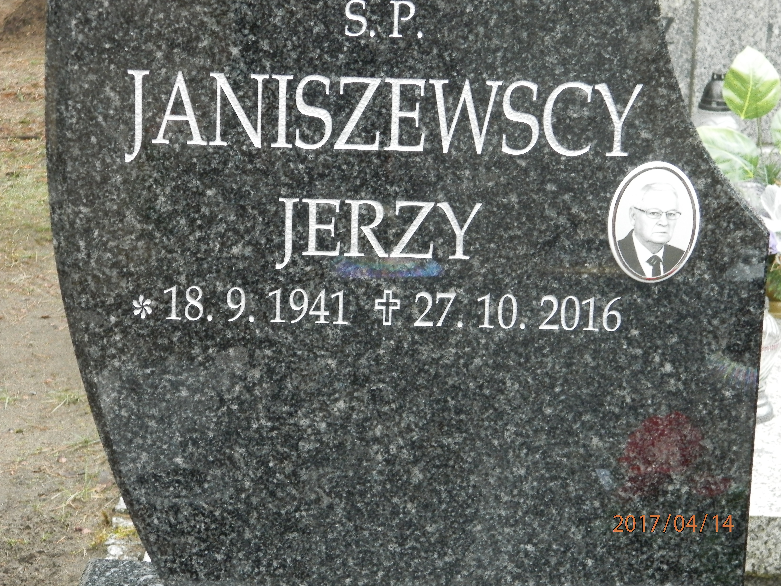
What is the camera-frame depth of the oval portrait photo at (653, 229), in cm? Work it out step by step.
Edge pixels: (653, 161), (653, 282)
Physical span across the line of sight ≈ 14.5 cm
Span in pixels = 282 − 161 = 121 px
Focal length ≈ 2400 px
Depth = focal length × physical span / span in pixels = 2400 × 14.5 / 121 = 287.6 cm
